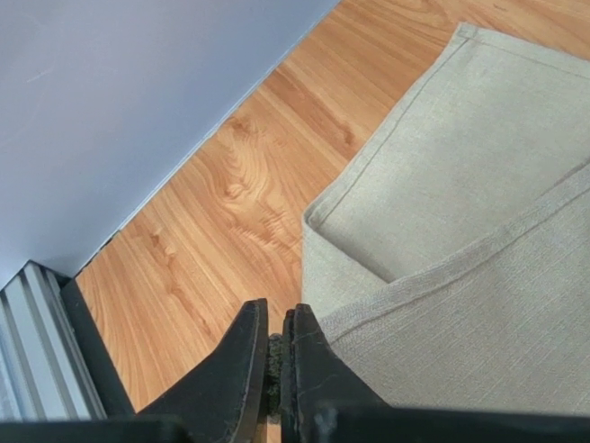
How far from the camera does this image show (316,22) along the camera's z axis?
1.682ft

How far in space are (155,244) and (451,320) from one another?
265 mm

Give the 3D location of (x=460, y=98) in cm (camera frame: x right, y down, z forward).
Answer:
(11.1, -8.2, 40.0)

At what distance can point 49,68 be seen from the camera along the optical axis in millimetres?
457

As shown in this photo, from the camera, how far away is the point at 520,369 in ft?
1.017

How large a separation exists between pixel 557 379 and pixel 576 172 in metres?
0.117

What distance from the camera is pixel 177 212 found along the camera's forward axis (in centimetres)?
49.2

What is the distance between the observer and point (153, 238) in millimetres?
494

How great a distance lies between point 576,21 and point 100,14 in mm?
339

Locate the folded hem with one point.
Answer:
[506, 235]

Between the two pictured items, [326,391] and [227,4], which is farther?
[227,4]

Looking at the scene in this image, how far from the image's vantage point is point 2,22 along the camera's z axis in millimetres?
421

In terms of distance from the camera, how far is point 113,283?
1.630 feet

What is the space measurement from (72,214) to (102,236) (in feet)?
0.130

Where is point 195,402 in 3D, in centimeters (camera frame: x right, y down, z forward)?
(-1.5, 2.6, 8.3)

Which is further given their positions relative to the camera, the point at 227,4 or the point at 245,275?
the point at 227,4

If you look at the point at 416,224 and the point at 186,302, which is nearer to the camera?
the point at 416,224

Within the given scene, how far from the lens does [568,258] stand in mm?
318
